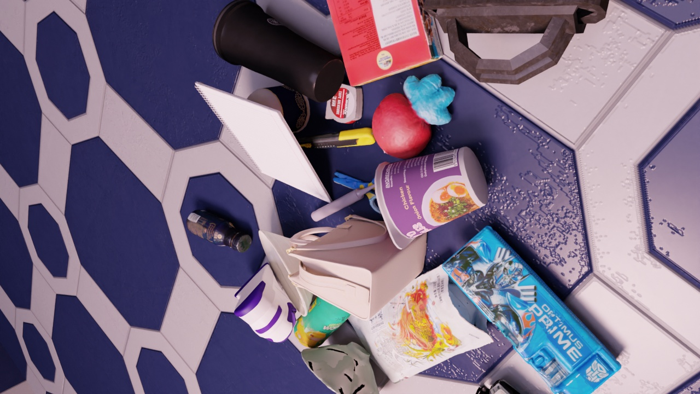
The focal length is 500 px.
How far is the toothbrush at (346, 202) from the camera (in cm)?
83.7
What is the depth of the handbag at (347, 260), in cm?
76.7
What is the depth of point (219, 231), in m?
1.030
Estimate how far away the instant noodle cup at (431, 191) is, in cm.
69.2
